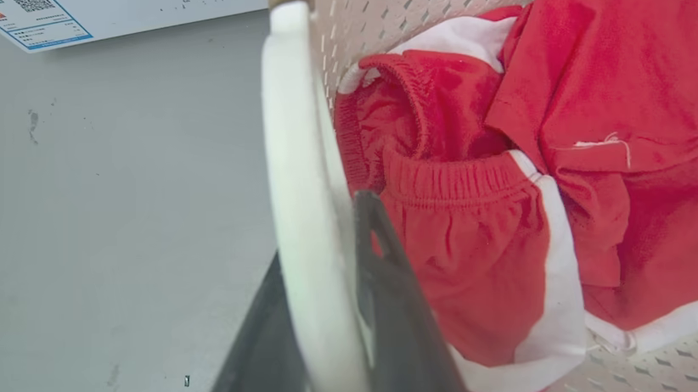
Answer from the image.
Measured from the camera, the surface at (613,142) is 19.5 centimeters away.
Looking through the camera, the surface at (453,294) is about 18.3 centimeters away.
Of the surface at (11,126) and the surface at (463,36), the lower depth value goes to the surface at (463,36).
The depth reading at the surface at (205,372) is 43.2 centimeters.
